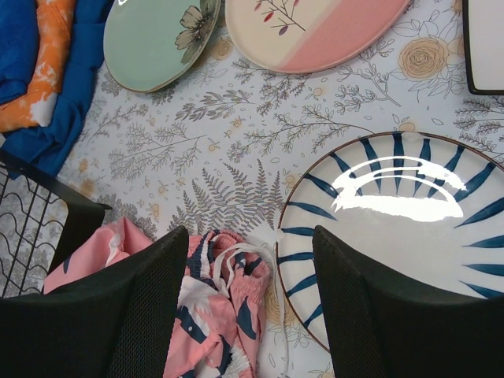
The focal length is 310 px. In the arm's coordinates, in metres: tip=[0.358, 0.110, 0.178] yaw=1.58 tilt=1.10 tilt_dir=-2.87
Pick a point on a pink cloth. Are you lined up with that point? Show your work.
Pink cloth: pixel (217, 330)
Where the gripper would land if lowered straight down: (327, 237)
Gap right in the picture ≈ -0.094 m
Gap up in the picture ≈ -0.084 m
Picture right, in the arm's axes = (cos(yaw), sin(yaw)) = (cos(1.58), sin(1.58)) = (-0.009, 1.000)
Picture up, in the arm's axes = (-sin(yaw), cos(yaw)) = (-1.000, -0.009)
Move = gap right × picture right + gap up × picture up = -0.094 × (-0.009, 1.000) + (-0.084) × (-1.000, -0.009) = (0.085, -0.093) m
Target = tip + move = (0.358, 0.110) + (0.085, -0.093) = (0.443, 0.017) m
Length of the move = √(0.085² + (-0.093)²) = 0.126 m
Lined up (within 0.02 m)? 0.126 ≥ 0.02, so no
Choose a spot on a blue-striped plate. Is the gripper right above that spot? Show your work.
Blue-striped plate: pixel (413, 200)
Where the gripper would land if lowered straight down: (327, 237)
Gap right in the picture ≈ 0.075 m
Gap up in the picture ≈ 0.030 m
Picture right, in the arm's axes = (cos(yaw), sin(yaw)) = (cos(1.58), sin(1.58)) = (-0.009, 1.000)
Picture up, in the arm's axes = (-sin(yaw), cos(yaw)) = (-1.000, -0.009)
Move = gap right × picture right + gap up × picture up = 0.075 × (-0.009, 1.000) + 0.030 × (-1.000, -0.009) = (-0.031, 0.075) m
Target = tip + move = (0.358, 0.110) + (-0.031, 0.075) = (0.327, 0.185) m
Length of the move = √((-0.031)² + 0.075²) = 0.081 m
Lined up (within 0.02 m)? 0.081 ≥ 0.02, so no
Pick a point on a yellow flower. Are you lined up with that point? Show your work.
Yellow flower: pixel (422, 59)
Where the gripper would land if lowered straight down: (327, 237)
Gap right in the picture ≈ 0.091 m
Gap up in the picture ≈ 0.157 m
Picture right, in the arm's axes = (cos(yaw), sin(yaw)) = (cos(1.58), sin(1.58)) = (-0.009, 1.000)
Picture up, in the arm's axes = (-sin(yaw), cos(yaw)) = (-1.000, -0.009)
Move = gap right × picture right + gap up × picture up = 0.091 × (-0.009, 1.000) + 0.157 × (-1.000, -0.009) = (-0.158, 0.090) m
Target = tip + move = (0.358, 0.110) + (-0.158, 0.090) = (0.200, 0.200) m
Length of the move = √((-0.158)² + 0.090²) = 0.182 m
Lined up (within 0.02 m)? 0.182 ≥ 0.02, so no
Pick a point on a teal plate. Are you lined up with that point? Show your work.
Teal plate: pixel (154, 38)
Where the gripper would land if lowered straight down: (327, 237)
Gap right in the picture ≈ -0.220 m
Gap up in the picture ≈ 0.268 m
Picture right, in the arm's axes = (cos(yaw), sin(yaw)) = (cos(1.58), sin(1.58)) = (-0.009, 1.000)
Picture up, in the arm's axes = (-sin(yaw), cos(yaw)) = (-1.000, -0.009)
Move = gap right × picture right + gap up × picture up = -0.220 × (-0.009, 1.000) + 0.268 × (-1.000, -0.009) = (-0.266, -0.222) m
Target = tip + move = (0.358, 0.110) + (-0.266, -0.222) = (0.092, -0.112) m
Length of the move = √((-0.266)² + (-0.222)²) = 0.346 m
Lined up (within 0.02 m)? 0.346 ≥ 0.02, so no
